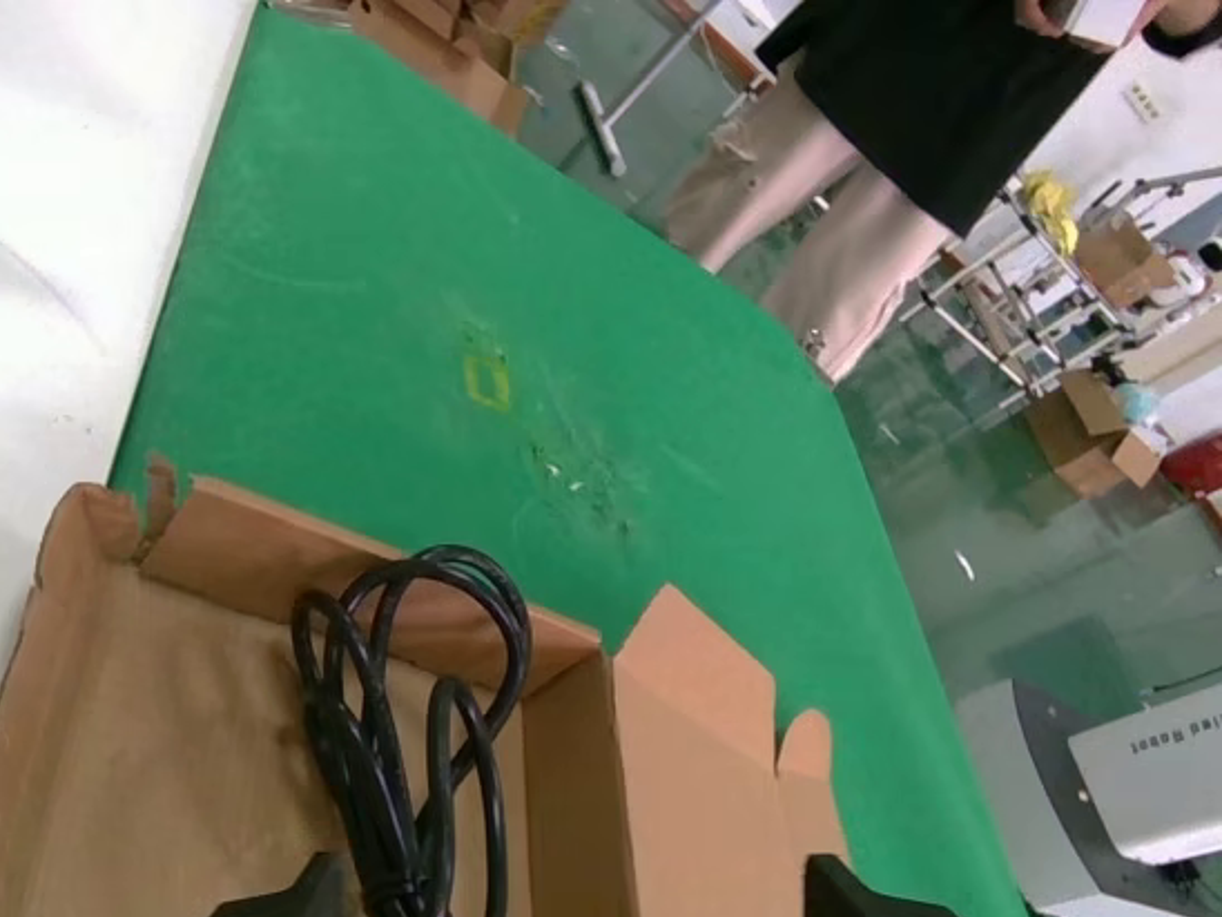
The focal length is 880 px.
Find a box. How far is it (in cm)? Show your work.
Position in the image: (1091, 447)
Endpoints: (1054, 392), (1119, 480)
Span in pixels = √((1119 − 1054)² + (480 − 392)²) = 109 px
Physical span ≈ 55.8 cm
Depth = focal length × physical span ÷ span in pixels = 880 × 55.8 ÷ 109 = 450.5 cm
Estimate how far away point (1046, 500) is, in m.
4.06
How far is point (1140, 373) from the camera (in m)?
4.97
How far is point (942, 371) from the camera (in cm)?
414.3
